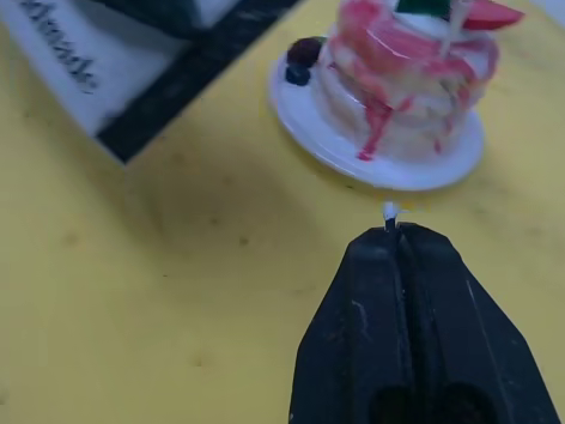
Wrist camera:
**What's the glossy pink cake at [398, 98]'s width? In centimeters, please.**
7.7 cm

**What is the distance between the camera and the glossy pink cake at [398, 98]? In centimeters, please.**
20.6 cm

